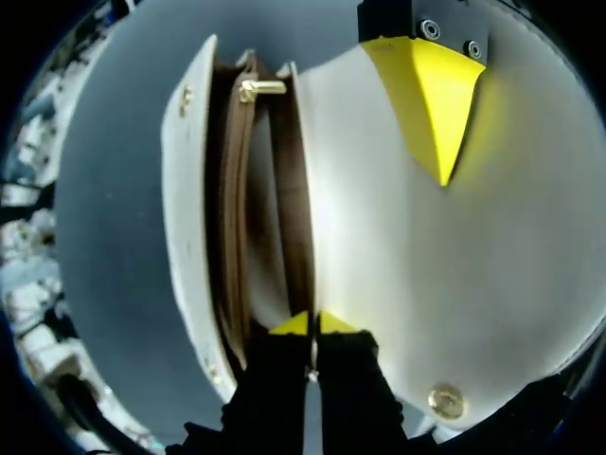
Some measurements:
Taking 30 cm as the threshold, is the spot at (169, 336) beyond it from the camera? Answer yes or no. no
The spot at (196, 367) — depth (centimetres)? approximately 17.1 cm
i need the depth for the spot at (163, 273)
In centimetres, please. approximately 16.1 cm
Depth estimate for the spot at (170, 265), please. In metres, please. approximately 0.163 m
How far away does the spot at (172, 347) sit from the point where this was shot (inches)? approximately 6.4 in
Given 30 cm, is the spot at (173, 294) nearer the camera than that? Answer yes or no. yes
